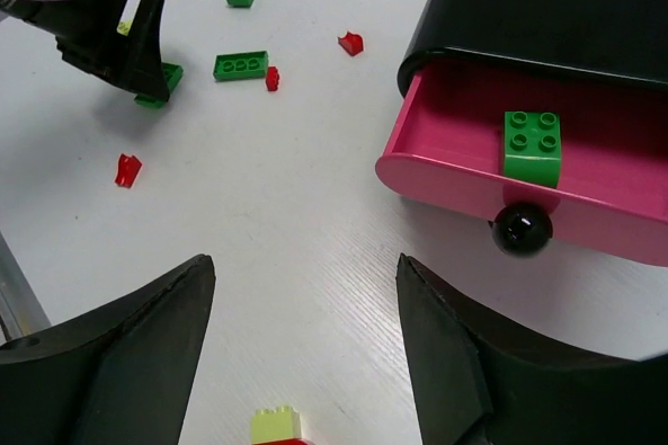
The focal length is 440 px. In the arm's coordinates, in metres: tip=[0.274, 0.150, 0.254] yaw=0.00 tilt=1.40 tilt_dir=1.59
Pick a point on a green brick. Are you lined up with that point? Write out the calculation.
Green brick: pixel (532, 134)
Where the gripper would land, going straight down: (357, 383)
Offset right in the image ≈ 0.120 m
Offset up in the image ≈ 0.114 m
Image right, in the arm's axes = (cos(yaw), sin(yaw)) = (cos(0.00), sin(0.00)) = (1.000, 0.000)
Image up, in the arm's axes = (-sin(yaw), cos(yaw)) = (0.000, 1.000)
Move = offset right × image right + offset up × image up = 0.120 × (1.000, 0.000) + 0.114 × (0.000, 1.000) = (0.120, 0.114) m
New position = tip + move = (0.274, 0.150) + (0.120, 0.114) = (0.394, 0.264) m
Distance to move = √(0.120² + 0.114²) = 0.166 m
Lined up (within 0.02 m)? 0.166 ≥ 0.02, so no
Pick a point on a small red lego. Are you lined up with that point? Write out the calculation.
Small red lego: pixel (128, 165)
Where the gripper would land, going straight down: (357, 383)
Offset right in the image ≈ -0.240 m
Offset up in the image ≈ 0.227 m
Image right, in the arm's axes = (cos(yaw), sin(yaw)) = (cos(0.00), sin(0.00)) = (1.000, 0.000)
Image up, in the arm's axes = (-sin(yaw), cos(yaw)) = (0.000, 1.000)
Move = offset right × image right + offset up × image up = -0.240 × (1.000, 0.000) + 0.227 × (0.000, 1.000) = (-0.240, 0.227) m
New position = tip + move = (0.274, 0.150) + (-0.240, 0.227) = (0.034, 0.377) m
Distance to move = √((-0.240)² + 0.227²) = 0.330 m
Lined up (within 0.02 m)? 0.330 ≥ 0.02, so no
